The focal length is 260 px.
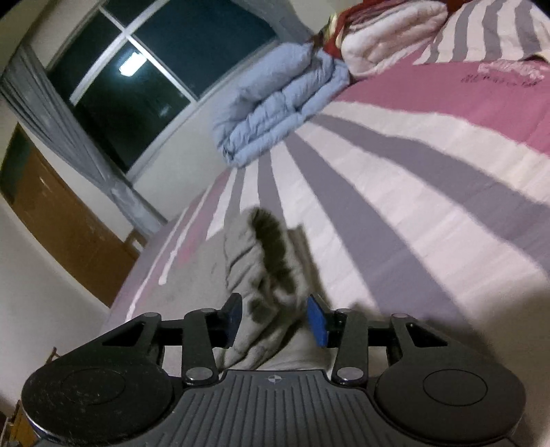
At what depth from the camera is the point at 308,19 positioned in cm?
127.2

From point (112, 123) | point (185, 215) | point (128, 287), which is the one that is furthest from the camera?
point (112, 123)

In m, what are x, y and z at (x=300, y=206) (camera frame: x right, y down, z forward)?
(0.035, -0.043, 0.353)

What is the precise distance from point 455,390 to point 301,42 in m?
1.79

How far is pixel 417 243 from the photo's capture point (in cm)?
17.3

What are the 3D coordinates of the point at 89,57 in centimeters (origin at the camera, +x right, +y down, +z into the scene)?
(-146.0, -141.5, 123.1)

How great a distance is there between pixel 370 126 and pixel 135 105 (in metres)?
1.82

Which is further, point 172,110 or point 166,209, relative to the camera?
point 166,209

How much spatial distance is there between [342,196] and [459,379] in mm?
268

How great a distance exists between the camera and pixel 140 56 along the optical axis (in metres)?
1.33

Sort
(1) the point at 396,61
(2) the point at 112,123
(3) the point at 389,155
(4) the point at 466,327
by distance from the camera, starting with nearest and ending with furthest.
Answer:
(4) the point at 466,327 < (3) the point at 389,155 < (1) the point at 396,61 < (2) the point at 112,123

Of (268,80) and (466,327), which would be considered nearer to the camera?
(466,327)

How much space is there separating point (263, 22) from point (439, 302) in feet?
6.44

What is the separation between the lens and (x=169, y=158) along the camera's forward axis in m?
1.67

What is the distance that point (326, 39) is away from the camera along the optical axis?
0.68 meters

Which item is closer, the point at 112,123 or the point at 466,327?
the point at 466,327

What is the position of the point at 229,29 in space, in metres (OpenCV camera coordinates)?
(-0.318, -1.452, 1.334)

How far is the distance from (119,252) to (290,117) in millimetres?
1841

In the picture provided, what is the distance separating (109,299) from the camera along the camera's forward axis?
82.96 inches

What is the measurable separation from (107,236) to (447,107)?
7.439ft

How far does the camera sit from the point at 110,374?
0.05 meters

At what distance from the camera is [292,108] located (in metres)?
0.78

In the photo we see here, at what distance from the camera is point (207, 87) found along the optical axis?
151.7cm
